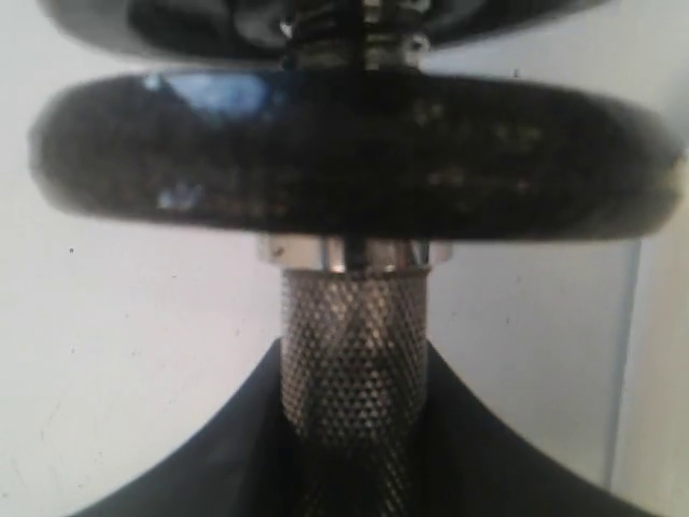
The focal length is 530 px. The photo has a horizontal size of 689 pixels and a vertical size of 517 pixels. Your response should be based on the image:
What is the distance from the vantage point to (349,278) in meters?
0.074

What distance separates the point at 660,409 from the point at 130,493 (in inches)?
5.53

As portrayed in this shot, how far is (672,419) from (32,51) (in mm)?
266

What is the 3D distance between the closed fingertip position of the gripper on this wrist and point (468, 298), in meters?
0.055

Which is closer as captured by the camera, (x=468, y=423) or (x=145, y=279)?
(x=468, y=423)

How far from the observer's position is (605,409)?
0.150 m

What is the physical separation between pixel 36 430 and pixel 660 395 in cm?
20.6

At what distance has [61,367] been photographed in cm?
19.5

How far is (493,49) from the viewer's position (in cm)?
16.8

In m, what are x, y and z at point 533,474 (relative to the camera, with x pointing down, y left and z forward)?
(0.030, -0.024, 0.067)

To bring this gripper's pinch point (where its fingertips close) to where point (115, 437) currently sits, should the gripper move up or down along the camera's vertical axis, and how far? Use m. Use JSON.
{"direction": "down", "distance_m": 0.038}

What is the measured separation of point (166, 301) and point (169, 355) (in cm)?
1.9

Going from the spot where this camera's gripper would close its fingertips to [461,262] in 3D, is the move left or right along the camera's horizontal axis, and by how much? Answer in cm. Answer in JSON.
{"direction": "right", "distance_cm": 3.5}

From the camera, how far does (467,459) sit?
7.1 cm

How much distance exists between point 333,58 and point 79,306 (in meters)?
0.164

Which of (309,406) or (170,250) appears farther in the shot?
(170,250)

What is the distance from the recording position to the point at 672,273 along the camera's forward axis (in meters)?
0.148

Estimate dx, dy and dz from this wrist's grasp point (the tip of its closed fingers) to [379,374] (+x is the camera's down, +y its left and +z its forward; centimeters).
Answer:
(-1.1, -0.4, -4.2)

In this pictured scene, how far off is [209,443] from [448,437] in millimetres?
34

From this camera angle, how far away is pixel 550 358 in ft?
0.501

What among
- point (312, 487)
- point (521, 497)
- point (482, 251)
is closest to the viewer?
point (521, 497)

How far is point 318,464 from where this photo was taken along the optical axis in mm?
81

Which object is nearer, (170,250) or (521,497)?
(521,497)

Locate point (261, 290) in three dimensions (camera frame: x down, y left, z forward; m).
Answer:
(0.019, 0.027, 0.178)

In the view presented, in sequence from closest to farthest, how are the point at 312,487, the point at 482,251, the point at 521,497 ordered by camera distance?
the point at 521,497 < the point at 312,487 < the point at 482,251

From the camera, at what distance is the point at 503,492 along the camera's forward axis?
0.206 ft

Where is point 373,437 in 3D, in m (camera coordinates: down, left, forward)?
(0.030, -0.004, 0.079)
